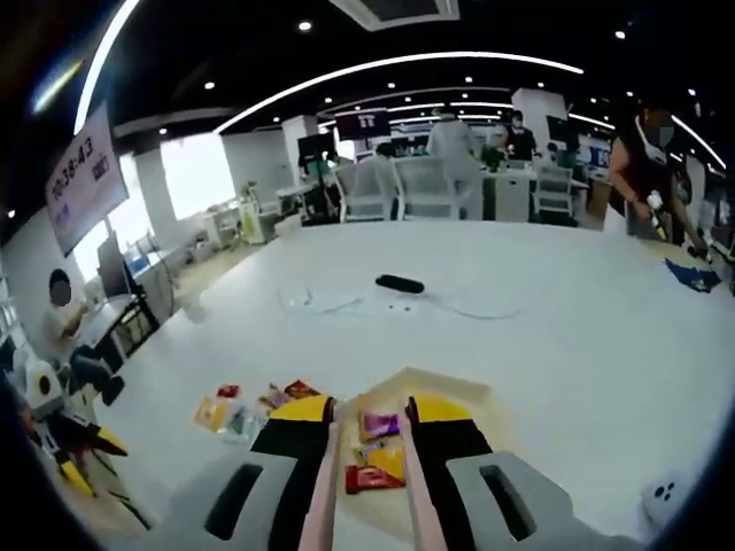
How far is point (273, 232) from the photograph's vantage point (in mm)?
3822

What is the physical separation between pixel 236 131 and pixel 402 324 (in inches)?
247.94

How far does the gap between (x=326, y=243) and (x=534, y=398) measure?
806mm

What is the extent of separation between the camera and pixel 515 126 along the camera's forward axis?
266.5 centimetres

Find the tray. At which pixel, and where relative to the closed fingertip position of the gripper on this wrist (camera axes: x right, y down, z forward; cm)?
(459, 394), offset (10.1, 8.4, 14.4)

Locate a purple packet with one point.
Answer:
(378, 427)

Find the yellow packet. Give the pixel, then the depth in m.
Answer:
(387, 462), 0.208 m

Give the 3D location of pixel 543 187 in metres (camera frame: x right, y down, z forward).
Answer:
(1.883, -1.055, 2.017)

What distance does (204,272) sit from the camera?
325.9 cm

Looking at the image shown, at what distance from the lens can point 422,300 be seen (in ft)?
1.614

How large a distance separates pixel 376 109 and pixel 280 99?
319.3cm

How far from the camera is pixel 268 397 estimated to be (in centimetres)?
30.8

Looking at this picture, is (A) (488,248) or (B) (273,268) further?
(B) (273,268)

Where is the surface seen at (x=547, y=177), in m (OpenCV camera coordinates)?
(1.920, -1.167, 1.957)

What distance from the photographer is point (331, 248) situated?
0.833m

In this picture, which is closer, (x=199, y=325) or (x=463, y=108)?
(x=199, y=325)

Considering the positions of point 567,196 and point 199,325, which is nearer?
point 199,325

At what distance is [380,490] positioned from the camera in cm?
18.5

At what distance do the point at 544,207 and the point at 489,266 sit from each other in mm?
2352

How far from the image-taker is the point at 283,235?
101.7cm
